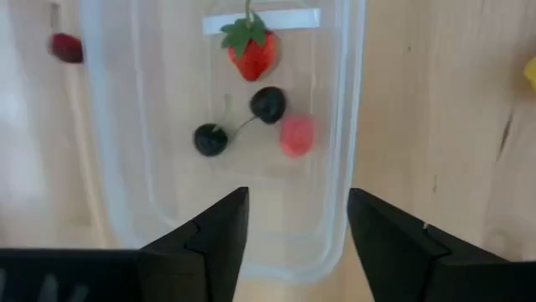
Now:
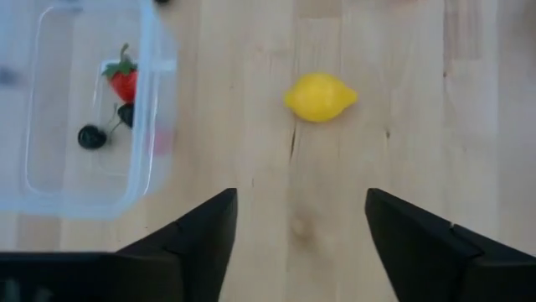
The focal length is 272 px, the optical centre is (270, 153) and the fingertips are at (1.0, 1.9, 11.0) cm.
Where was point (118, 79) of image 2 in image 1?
[248, 50]
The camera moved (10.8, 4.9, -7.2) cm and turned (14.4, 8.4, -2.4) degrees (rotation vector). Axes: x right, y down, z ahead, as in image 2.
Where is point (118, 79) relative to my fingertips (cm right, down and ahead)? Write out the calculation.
In image 1: (248, 50)
Lens distortion: small
With the camera's turn undone = (248, 50) rotated by (-14.4, -8.4, 2.4) degrees = (212, 120)
Disparity in x = 212 - 118 = 94 px
Pixels from centre = 212 - 270 = -58 px
Depth = (focal length · move right - pixels from centre · move ahead) / disparity = (272 · 10.8 - (-58) · (-7.2)) / 94 = (2937.6 - 417.6) / 94 = 2520 / 94 = 26.8 cm
Right of the camera ≈ -15.1 cm
Down from the camera ≈ -7.4 cm
Offset = (right, down, depth) - fingertips = (-15.1, -7.4, 26.8) - (1.0, 1.9, 11.0) = (-16.1, -9.3, 15.8) cm
Between the fingers? no
